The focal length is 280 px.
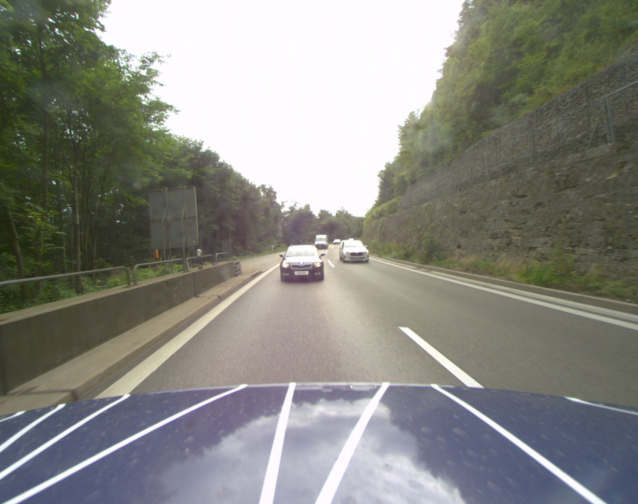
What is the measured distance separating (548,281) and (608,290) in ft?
3.63

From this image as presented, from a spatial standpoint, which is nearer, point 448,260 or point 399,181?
point 448,260

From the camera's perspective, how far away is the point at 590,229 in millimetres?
7965

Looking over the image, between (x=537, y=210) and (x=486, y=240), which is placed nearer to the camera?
(x=537, y=210)

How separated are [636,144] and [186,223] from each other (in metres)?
13.6

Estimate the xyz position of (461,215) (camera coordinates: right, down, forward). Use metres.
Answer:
(6.91, -1.82, 14.45)

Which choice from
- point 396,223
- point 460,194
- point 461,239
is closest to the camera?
point 461,239

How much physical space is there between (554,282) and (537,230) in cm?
231

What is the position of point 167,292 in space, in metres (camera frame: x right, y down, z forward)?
(-3.46, 0.90, 5.92)

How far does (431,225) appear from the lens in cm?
1765

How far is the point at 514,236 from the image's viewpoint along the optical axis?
10513 mm

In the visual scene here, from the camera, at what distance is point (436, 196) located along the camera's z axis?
19324 mm

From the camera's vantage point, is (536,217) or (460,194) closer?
(536,217)

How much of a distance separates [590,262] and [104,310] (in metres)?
10.9

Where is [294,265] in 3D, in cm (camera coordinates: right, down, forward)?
(-116, 60, 1212)

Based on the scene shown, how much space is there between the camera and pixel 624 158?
7579mm

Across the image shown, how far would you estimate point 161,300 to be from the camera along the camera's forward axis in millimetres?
5647

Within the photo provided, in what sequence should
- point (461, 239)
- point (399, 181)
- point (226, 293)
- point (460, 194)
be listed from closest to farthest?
1. point (226, 293)
2. point (461, 239)
3. point (460, 194)
4. point (399, 181)

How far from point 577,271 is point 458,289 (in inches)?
112

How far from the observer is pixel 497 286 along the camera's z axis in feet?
30.9

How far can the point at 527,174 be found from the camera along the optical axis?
34.6ft

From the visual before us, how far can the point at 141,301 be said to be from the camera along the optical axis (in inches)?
195

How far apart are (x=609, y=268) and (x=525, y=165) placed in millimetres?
5753
